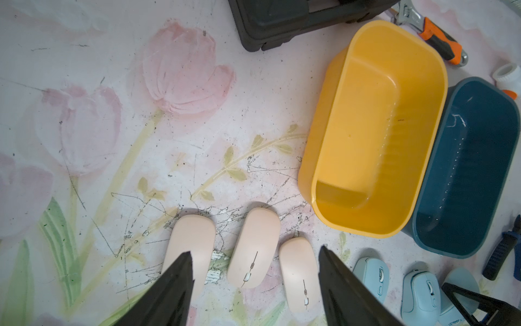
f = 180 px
### Someone directly in front of the camera, looking back at it, wants to face the yellow bin at (371, 136). Should they turn right or left?
(A) left
(B) right
A

### If a printed copy of the photo were rotated by 180 degrees twice, where would the dark blue bin at (447, 226) be, right or left?
(A) right
(B) left
A

### Panning which way, right or left, would bring the yellow bin at (371, 136) through the centre of the view before it exits?
(A) left
(B) right
B

